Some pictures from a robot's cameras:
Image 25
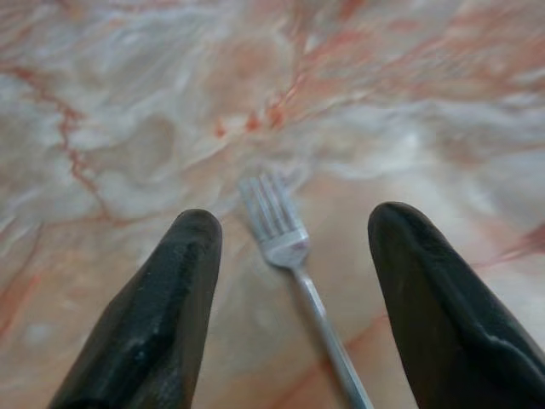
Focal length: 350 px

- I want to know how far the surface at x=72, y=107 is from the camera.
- 29.5 cm
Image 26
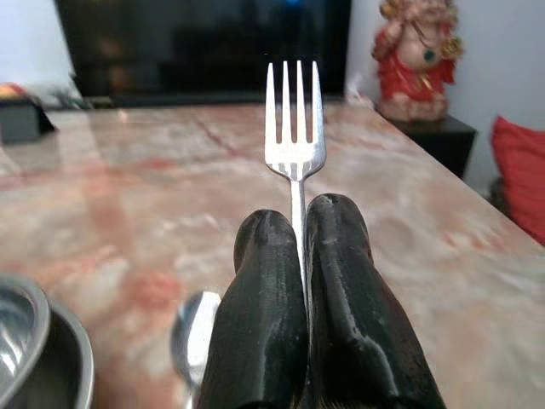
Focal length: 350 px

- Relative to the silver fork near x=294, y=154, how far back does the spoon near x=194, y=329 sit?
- 8.5 cm
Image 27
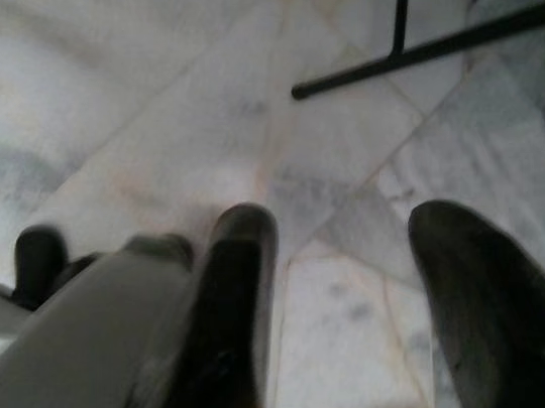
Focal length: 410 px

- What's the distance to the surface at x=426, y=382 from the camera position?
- 65.5 cm
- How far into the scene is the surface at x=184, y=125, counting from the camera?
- 62.6 cm
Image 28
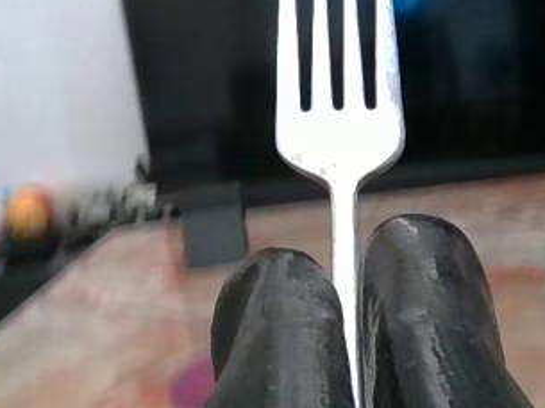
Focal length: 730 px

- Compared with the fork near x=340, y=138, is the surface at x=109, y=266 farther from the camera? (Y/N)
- Y
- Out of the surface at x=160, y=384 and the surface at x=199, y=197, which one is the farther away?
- the surface at x=199, y=197
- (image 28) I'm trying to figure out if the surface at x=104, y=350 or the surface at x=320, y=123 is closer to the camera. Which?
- the surface at x=320, y=123
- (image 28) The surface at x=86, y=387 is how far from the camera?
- 51.0 cm
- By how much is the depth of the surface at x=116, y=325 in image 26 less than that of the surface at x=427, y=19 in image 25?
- 6.4 cm
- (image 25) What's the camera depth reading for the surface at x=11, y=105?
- 31.3 cm
